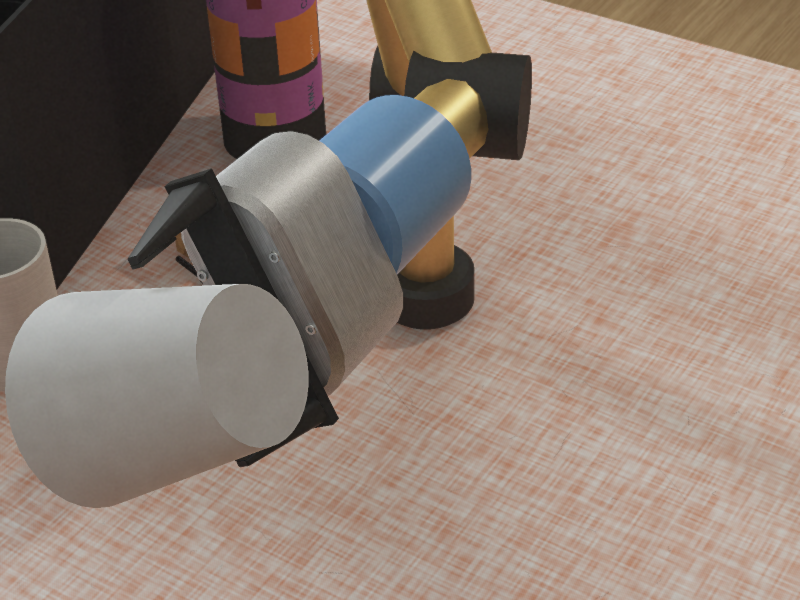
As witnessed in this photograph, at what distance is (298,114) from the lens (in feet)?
4.184

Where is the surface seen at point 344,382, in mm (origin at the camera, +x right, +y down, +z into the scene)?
(-39, 58, 1088)

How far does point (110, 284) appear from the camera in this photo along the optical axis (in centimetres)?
118.2

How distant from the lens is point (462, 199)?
29.03 inches

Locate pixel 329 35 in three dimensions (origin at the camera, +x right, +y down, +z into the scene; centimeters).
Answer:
(-6.6, -24.8, 146.5)

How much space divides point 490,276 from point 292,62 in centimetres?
24.1

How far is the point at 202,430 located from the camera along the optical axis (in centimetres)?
55.4

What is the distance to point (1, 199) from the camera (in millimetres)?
1125

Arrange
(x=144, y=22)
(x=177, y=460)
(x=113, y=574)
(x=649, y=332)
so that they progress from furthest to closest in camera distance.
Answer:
1. (x=144, y=22)
2. (x=649, y=332)
3. (x=113, y=574)
4. (x=177, y=460)

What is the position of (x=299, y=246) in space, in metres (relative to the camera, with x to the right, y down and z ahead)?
(-0.041, -0.022, 0.630)

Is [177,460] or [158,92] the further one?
[158,92]

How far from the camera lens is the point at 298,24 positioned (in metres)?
1.228

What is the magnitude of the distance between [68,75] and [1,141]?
0.275ft

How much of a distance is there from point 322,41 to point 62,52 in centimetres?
37.5

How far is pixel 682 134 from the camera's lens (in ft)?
4.317

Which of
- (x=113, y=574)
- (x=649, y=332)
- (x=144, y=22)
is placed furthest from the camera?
(x=144, y=22)

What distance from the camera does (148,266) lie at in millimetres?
1198

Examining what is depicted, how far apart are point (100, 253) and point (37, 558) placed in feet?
1.024

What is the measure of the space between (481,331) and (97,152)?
33.5 centimetres

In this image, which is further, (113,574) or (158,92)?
(158,92)

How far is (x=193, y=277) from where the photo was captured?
3.889ft

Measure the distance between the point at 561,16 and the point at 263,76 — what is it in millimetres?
363

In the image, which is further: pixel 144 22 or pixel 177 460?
pixel 144 22
